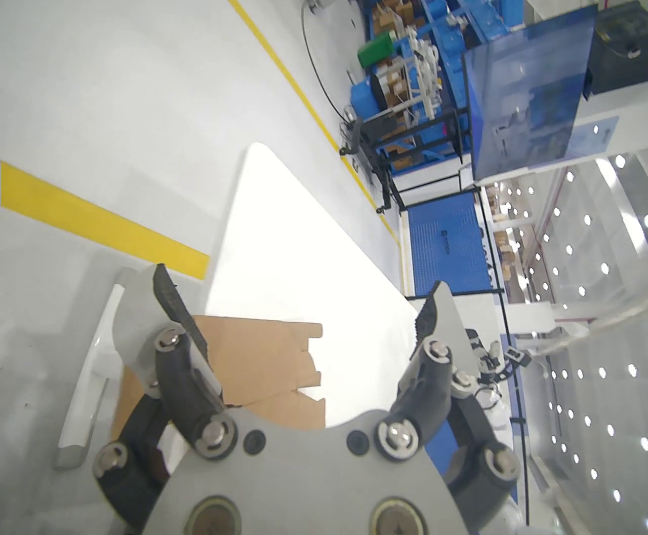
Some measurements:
the spot at pixel (359, 172) distance from lens:
2.6 m
the spot at pixel (509, 198) distance from lens:
4.2 m
the spot at pixel (459, 92) distance from lens:
2.6 m
the spot at pixel (522, 291) distance from lens:
4.3 m
the spot at pixel (322, 55) distance from lens:
2.2 m
the spot at pixel (361, 378) distance from lens:
0.5 m
